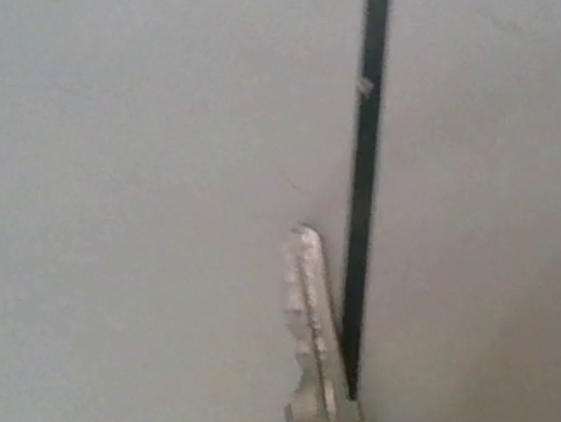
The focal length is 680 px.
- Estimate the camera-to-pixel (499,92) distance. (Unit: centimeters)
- About 10cm from the camera.
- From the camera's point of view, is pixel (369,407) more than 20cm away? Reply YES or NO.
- NO.
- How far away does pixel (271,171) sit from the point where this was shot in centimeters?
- 11cm or so.
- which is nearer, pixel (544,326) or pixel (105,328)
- Pixel (544,326) sits closer.
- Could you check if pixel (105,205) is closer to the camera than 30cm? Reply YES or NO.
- YES.
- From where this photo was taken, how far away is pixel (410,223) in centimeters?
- Roughly 10cm from the viewpoint.
